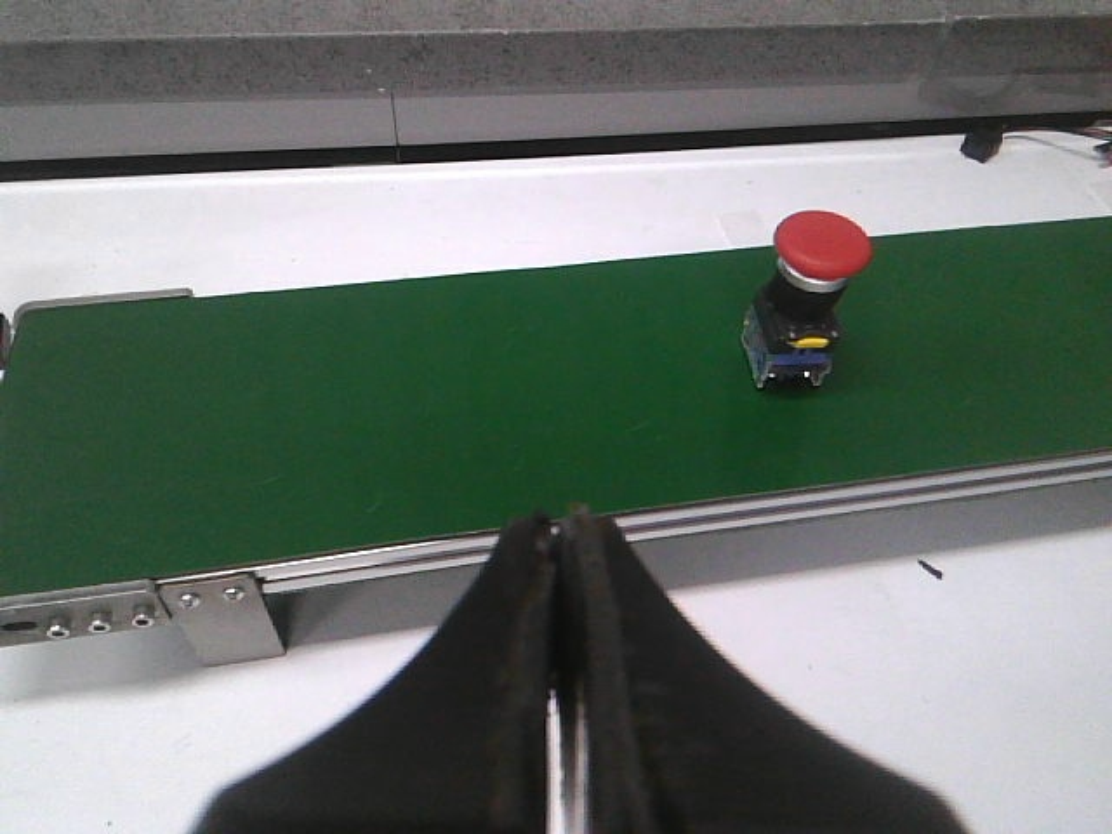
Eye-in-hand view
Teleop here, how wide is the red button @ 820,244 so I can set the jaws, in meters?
roughly 0.035m
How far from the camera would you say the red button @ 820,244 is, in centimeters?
roughly 33.0cm
